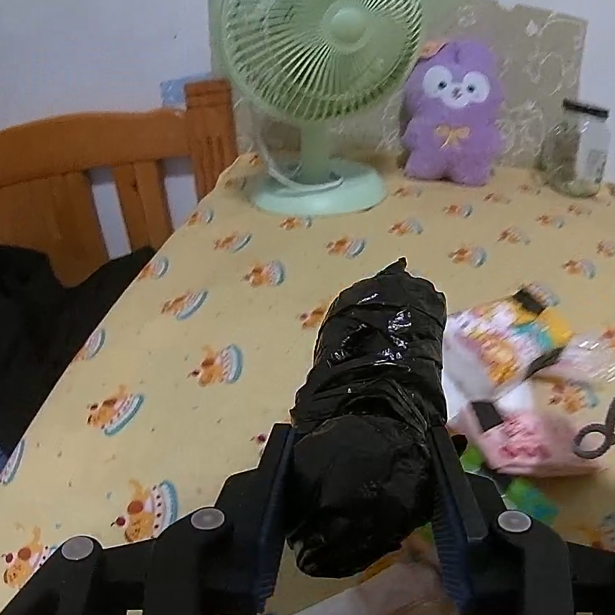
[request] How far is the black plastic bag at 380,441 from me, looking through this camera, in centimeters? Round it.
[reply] 10
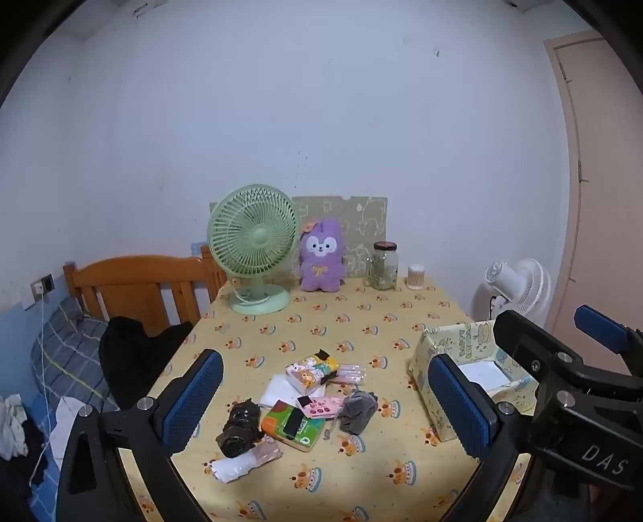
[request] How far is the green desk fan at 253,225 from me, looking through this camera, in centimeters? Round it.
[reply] 51
